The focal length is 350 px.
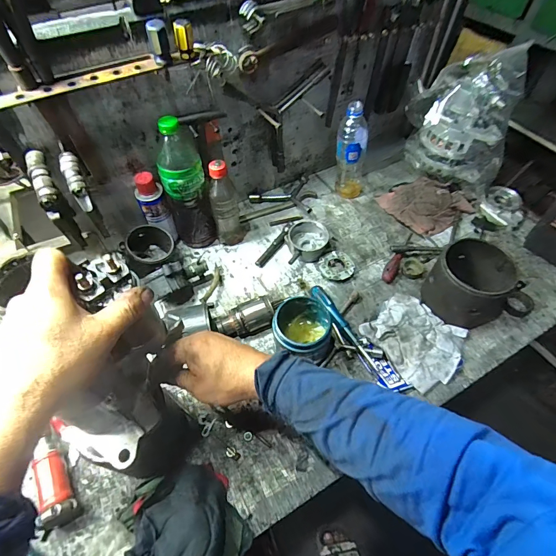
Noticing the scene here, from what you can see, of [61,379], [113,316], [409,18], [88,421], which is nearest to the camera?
[61,379]

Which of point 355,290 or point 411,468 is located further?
point 355,290

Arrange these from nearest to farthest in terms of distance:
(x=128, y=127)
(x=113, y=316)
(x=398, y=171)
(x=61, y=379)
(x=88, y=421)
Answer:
(x=61, y=379)
(x=113, y=316)
(x=88, y=421)
(x=128, y=127)
(x=398, y=171)

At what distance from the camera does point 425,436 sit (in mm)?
304

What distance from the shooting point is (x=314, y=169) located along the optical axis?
2.876 ft

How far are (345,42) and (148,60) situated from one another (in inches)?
14.14

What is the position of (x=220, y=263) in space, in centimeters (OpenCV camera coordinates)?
(-11.9, -2.9, 72.5)

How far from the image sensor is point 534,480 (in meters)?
0.257

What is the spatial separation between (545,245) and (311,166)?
1.751 feet

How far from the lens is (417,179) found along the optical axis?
84.7 centimetres

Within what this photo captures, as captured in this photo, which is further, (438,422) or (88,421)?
(88,421)

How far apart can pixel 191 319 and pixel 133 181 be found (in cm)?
28.6

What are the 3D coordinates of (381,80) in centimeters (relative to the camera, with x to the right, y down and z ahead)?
(22.3, -42.7, 75.3)

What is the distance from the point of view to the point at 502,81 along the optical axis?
0.672 meters

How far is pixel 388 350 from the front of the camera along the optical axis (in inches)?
23.02

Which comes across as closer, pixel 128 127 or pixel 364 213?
pixel 128 127

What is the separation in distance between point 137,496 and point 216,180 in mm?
504

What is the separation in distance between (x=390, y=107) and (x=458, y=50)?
90.8cm

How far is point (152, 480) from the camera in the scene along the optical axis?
0.483m

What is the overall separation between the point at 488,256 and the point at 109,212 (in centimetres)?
70.5

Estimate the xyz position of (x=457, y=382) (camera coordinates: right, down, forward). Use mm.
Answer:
(298, 174, 580)

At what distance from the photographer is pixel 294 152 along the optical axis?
80.2 centimetres

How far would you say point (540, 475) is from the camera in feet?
0.861
